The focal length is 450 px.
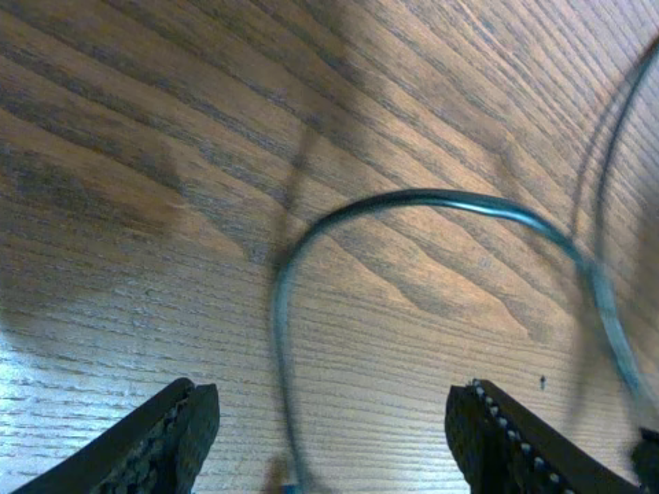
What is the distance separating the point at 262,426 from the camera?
15.7cm

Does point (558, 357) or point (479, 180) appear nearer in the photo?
point (479, 180)

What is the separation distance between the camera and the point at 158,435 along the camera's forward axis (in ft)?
0.257

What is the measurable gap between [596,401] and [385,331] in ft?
0.654

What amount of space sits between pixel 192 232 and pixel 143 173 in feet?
0.069

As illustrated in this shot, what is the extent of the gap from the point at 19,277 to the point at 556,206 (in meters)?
0.215

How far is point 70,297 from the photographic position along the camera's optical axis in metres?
0.116

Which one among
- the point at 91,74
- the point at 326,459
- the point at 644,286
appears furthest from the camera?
the point at 644,286

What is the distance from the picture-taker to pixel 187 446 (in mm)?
95

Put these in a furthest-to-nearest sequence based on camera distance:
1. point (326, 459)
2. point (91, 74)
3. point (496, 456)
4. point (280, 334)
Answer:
point (326, 459), point (280, 334), point (91, 74), point (496, 456)

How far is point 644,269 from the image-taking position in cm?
27.5

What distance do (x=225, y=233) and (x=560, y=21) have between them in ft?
0.541

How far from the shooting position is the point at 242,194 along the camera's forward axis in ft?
0.437

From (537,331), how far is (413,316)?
9.0 centimetres

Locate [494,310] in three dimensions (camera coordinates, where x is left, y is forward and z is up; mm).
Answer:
(-77, 208, -30)

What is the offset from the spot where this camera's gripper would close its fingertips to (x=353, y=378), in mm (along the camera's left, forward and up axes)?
(-9, 78, -17)

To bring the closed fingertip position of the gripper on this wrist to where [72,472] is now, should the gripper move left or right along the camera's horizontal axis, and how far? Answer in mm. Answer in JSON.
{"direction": "left", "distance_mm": 34}

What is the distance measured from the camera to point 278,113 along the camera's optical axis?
0.133m

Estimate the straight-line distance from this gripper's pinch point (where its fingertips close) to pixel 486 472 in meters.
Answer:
0.034

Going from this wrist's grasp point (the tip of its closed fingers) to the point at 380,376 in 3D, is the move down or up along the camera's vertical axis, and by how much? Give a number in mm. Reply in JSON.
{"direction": "down", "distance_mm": 19}

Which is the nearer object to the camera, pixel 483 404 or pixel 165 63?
pixel 483 404

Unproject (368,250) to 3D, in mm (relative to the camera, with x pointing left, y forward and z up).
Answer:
(-14, 162, -1)

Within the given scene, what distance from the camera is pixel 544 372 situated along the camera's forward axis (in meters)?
0.244

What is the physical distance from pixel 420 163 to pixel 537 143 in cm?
6.8

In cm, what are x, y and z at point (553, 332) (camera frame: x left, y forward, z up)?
(-12.1, 23.9, -4.6)

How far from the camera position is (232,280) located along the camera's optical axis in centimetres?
13.8
